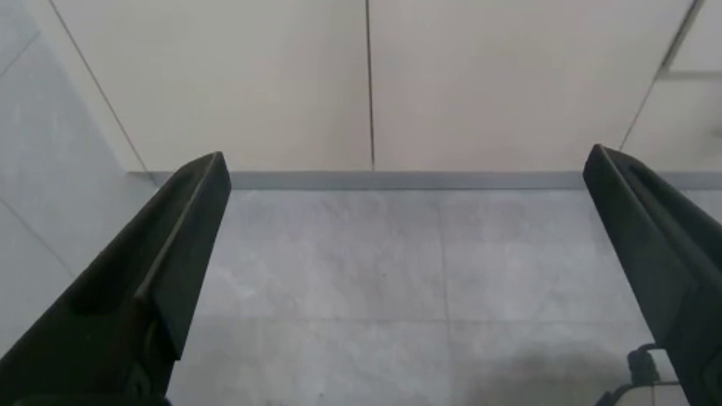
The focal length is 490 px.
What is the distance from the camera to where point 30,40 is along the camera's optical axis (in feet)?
2.242

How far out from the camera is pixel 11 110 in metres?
0.657

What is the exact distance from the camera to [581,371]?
79.3 cm

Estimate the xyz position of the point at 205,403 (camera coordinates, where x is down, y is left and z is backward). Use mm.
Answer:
(324, 249, -796)

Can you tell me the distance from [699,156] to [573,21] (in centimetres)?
40.2

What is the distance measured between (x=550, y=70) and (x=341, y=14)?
1.054 ft

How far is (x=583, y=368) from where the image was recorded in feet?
2.605

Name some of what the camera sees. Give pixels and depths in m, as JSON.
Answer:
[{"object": "floor tiles", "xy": [346, 300], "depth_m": 0.894}]

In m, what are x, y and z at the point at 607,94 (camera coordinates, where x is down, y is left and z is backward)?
(-0.171, -0.387, -0.742)

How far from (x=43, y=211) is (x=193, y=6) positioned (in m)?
0.377

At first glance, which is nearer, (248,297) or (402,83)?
(402,83)

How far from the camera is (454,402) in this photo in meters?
0.777

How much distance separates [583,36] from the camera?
2.173 ft

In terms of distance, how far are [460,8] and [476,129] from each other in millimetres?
234

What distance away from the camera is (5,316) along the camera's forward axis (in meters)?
0.659

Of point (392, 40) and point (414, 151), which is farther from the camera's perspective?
point (414, 151)

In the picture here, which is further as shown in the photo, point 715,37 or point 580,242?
point 580,242

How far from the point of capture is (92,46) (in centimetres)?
72.1
